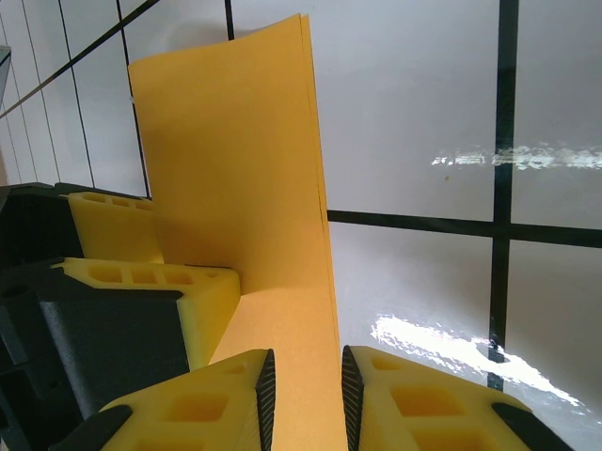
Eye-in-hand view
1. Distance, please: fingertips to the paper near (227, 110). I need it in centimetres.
10.3
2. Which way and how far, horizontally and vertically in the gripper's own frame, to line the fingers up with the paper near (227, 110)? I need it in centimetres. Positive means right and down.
-3.2, -4.9
